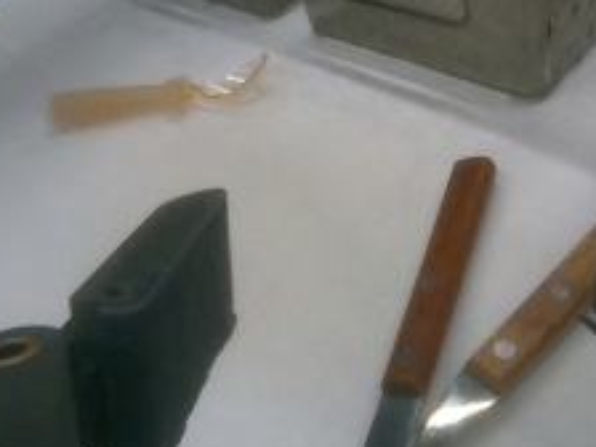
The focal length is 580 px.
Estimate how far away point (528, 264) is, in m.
0.199
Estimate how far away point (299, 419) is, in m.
0.175
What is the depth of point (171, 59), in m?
0.350
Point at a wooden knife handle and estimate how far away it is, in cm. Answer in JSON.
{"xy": [413, 355], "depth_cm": 16.9}
